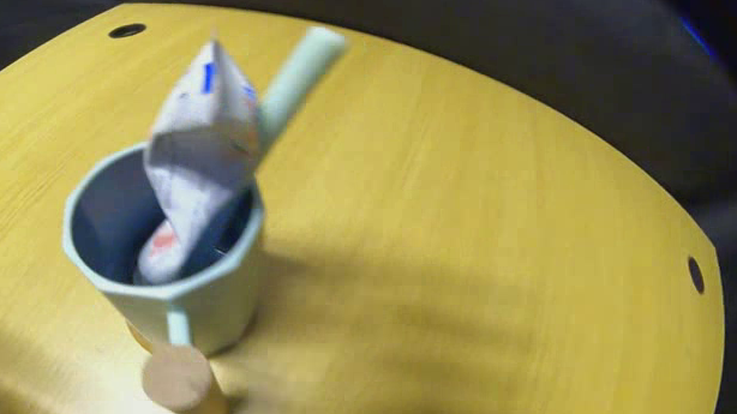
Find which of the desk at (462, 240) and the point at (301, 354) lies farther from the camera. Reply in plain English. As for the desk at (462, 240) and the point at (301, 354), the farther away is the desk at (462, 240).
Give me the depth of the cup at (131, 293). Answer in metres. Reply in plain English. The cup at (131, 293) is at a depth of 0.106 m.
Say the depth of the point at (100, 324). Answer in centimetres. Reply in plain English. The distance from the camera to the point at (100, 324) is 18.2 cm.
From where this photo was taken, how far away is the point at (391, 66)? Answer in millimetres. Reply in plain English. Relative to the camera, the point at (391, 66) sits at a depth of 437 mm.
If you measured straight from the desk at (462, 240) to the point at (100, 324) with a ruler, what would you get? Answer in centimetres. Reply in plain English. In the real scene, the desk at (462, 240) and the point at (100, 324) are separated by 26.3 cm, point to point.
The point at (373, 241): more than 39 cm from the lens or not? no
